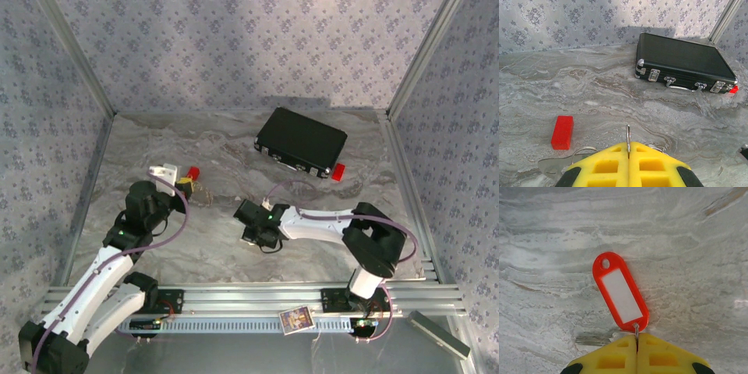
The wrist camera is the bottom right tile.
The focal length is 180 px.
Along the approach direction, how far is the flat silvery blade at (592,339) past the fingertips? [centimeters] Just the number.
2
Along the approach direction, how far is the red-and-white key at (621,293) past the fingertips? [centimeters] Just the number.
2
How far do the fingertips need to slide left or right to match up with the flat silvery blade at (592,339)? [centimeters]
3 left
